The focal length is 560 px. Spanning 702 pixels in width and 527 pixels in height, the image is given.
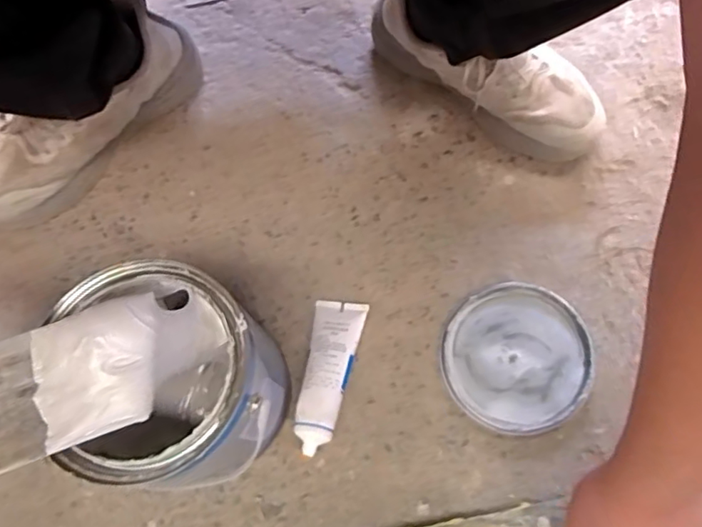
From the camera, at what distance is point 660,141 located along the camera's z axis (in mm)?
621

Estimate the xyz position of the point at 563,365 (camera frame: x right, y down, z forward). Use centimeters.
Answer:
(20.5, 9.8, 52.0)

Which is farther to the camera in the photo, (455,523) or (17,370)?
(455,523)

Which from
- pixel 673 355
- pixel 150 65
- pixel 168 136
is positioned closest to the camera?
pixel 673 355

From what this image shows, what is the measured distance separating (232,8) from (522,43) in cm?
39.9

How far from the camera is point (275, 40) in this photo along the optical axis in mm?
677

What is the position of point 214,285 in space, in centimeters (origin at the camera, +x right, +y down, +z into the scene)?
(-10.0, 1.7, 41.8)

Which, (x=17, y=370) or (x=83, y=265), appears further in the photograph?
(x=83, y=265)

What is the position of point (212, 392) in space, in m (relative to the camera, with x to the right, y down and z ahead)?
(-0.115, 0.109, 0.477)

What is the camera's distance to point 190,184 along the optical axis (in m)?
0.62

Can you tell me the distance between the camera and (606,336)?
1.772 ft

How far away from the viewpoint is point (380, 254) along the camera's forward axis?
581 millimetres

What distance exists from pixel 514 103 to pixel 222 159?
0.32 metres

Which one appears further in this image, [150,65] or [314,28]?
[314,28]

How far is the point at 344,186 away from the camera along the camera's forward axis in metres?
0.61

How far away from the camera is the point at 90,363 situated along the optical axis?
0.34m

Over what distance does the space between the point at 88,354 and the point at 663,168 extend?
606mm

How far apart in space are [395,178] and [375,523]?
0.35m

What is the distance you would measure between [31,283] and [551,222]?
54.6 cm

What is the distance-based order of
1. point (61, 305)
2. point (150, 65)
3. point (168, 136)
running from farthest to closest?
point (168, 136)
point (150, 65)
point (61, 305)

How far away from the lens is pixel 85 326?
34.5 centimetres

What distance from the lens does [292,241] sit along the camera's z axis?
597mm

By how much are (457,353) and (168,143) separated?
393 mm
